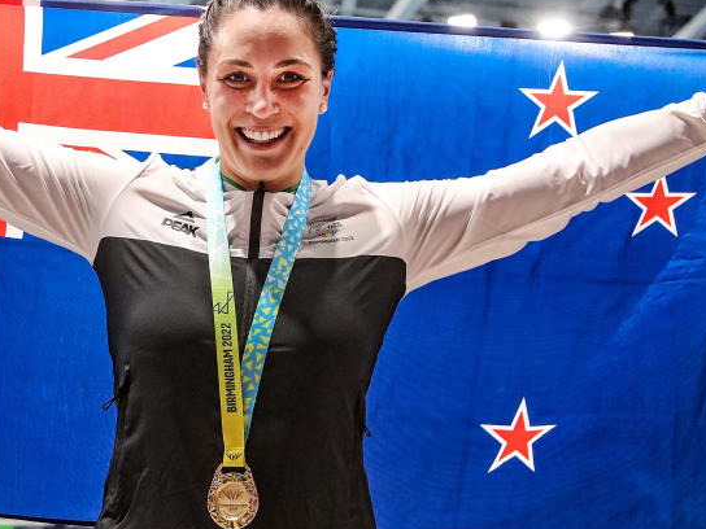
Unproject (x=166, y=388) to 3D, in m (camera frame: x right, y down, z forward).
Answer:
(-0.26, 0.17, 1.61)

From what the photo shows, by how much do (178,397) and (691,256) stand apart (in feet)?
7.02

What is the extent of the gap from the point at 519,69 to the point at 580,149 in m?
1.55

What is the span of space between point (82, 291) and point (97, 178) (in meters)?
1.46

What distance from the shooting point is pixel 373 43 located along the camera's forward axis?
136 inches

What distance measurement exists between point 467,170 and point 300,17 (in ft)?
5.66

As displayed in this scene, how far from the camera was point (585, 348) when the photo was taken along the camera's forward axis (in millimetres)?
3365

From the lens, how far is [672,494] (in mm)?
3348

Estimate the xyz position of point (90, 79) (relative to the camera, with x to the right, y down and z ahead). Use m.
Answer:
(-0.76, -0.54, 3.30)

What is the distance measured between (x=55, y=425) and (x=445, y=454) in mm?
1108

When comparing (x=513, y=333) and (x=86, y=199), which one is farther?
(x=513, y=333)

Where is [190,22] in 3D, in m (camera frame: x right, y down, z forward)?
(-0.48, -0.71, 3.38)

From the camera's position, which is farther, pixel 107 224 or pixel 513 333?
pixel 513 333

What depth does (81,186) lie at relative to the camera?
1819 mm

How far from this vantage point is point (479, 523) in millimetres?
3334

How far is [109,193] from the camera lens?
5.93 ft

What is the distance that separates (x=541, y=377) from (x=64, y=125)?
155cm

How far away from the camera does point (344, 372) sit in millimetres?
1656

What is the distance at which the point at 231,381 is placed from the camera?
1.59m

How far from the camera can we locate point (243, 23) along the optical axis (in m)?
1.76

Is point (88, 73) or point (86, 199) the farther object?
point (88, 73)
